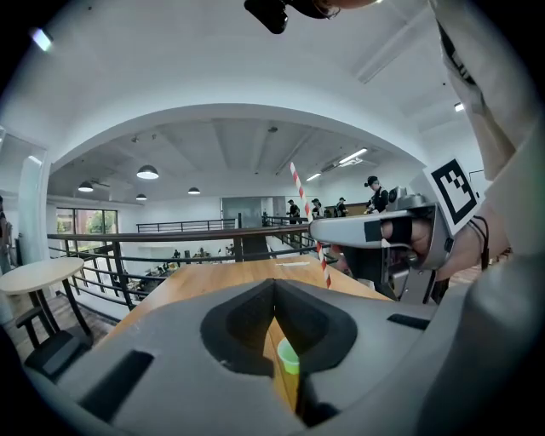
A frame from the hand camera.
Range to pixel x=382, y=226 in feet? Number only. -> 0.3
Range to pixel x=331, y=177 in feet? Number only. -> 21.2
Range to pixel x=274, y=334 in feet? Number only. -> 1.0
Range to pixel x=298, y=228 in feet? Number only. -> 3.8
